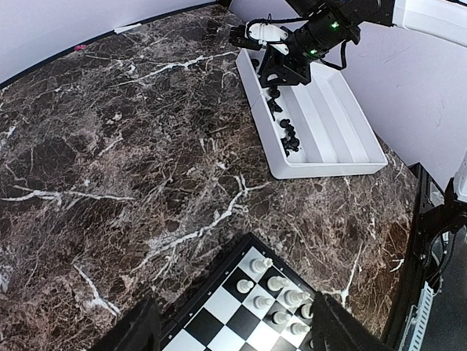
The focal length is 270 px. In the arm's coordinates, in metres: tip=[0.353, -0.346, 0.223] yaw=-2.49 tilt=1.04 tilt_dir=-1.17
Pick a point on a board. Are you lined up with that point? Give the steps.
Board: at (222, 322)
Spot straight below the gripper: (163, 316)
Gap right in the image ≈ 0.061 m
Gap up in the image ≈ -0.004 m
Image right, in the arm's axes = (cos(yaw), sin(yaw)) = (cos(-2.49), sin(-2.49)) = (-0.795, -0.606)
Image up, in the arm's axes = (-sin(yaw), cos(yaw)) = (0.606, -0.795)
Move = gap right · image right + gap up · image up = 0.061 · (-0.795, -0.606) + (-0.004) · (0.606, -0.795) = (-0.051, -0.034) m
Goal = tip + move = (0.353, -0.346) + (-0.051, -0.034) = (0.302, -0.380) m
Distance to move = √((-0.051)² + (-0.034)²) = 0.061 m
Lined up (within 0.02 m)? 0.061 ≥ 0.02, so no
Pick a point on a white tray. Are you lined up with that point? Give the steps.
White tray: at (340, 145)
Spot straight below the gripper: (163, 316)
Gap right in the image ≈ 0.292 m
Gap up in the image ≈ 0.288 m
Image right, in the arm's axes = (cos(yaw), sin(yaw)) = (cos(-2.49), sin(-2.49)) = (-0.795, -0.606)
Image up, in the arm's axes = (-sin(yaw), cos(yaw)) = (0.606, -0.795)
Move = gap right · image right + gap up · image up = 0.292 · (-0.795, -0.606) + 0.288 · (0.606, -0.795) = (-0.058, -0.406) m
Goal = tip + move = (0.353, -0.346) + (-0.058, -0.406) = (0.295, -0.752) m
Distance to move = √((-0.058)² + (-0.406)²) = 0.410 m
Lined up (within 0.02 m)? 0.410 ≥ 0.02, so no
